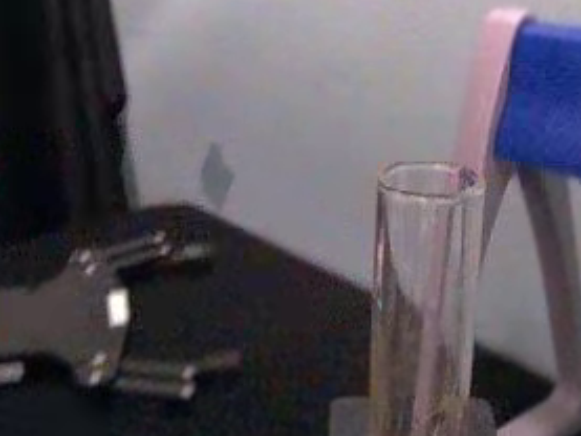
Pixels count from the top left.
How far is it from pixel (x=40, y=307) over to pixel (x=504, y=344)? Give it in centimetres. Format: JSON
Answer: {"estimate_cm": 34.2}
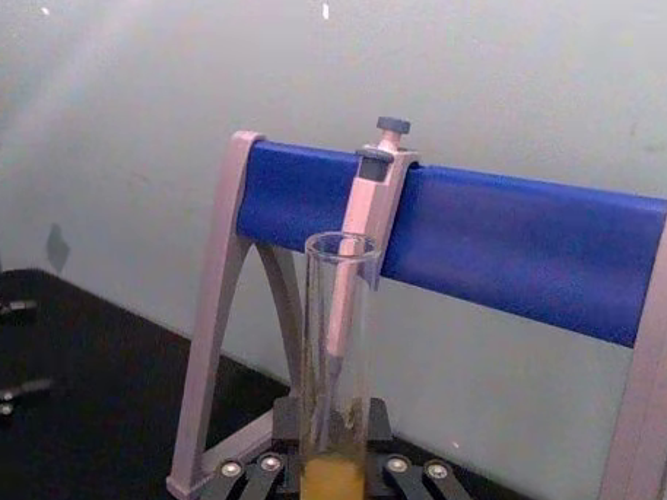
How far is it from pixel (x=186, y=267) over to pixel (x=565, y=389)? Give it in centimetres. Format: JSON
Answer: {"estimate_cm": 41.9}
